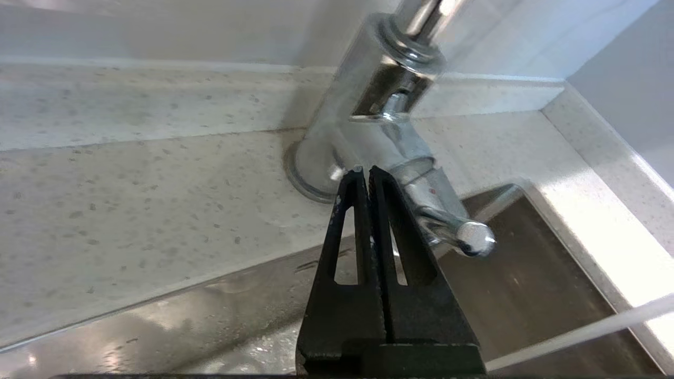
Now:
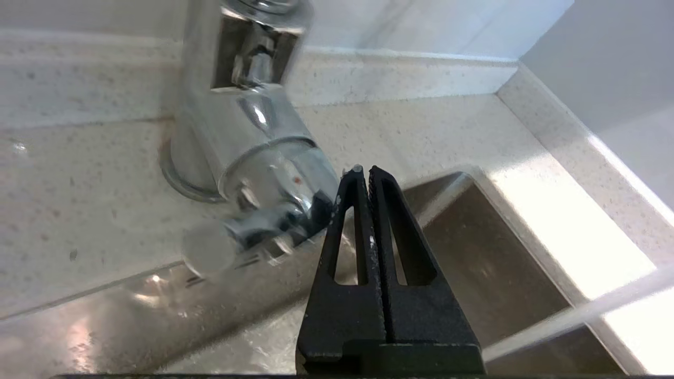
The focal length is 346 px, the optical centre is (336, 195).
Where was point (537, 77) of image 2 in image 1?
[585, 98]
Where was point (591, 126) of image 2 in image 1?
[634, 146]
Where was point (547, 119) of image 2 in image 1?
[592, 138]
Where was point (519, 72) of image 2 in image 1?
[566, 91]
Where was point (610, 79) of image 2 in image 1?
[658, 104]
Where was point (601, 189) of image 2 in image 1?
[642, 206]
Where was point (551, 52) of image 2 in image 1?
[600, 76]
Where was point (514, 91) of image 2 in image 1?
[561, 110]
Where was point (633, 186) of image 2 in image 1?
out of view
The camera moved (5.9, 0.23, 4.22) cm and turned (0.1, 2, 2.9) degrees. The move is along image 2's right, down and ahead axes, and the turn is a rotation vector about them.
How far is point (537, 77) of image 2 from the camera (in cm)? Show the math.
In image 1: (585, 98)
Lens distortion: small
Corrected for the turn = (585, 98) rotated by (-0.1, -2, -2.9) degrees = (562, 89)
Disparity in x = 562 - 537 = 25 px
Pixels from centre = 562 - 336 = 226 px
Depth = (focal length * move right - pixels from centre * move ahead) / disparity = (346 * 5.9 - 226 * 4.22) / 25 = (2041.4 - 953.72) / 25 = 1087.68 / 25 = 43.5 cm
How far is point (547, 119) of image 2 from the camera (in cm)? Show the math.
In image 1: (592, 138)
Lens distortion: small
Corrected for the turn = (592, 138) rotated by (-0.1, -2, -2.9) degrees = (571, 128)
Disparity in x = 571 - 547 = 24 px
Pixels from centre = 571 - 336 = 235 px
Depth = (focal length * move right - pixels from centre * move ahead) / disparity = (346 * 5.9 - 235 * 4.22) / 24 = (2041.4 - 991.7) / 24 = 1049.7 / 24 = 43.7 cm
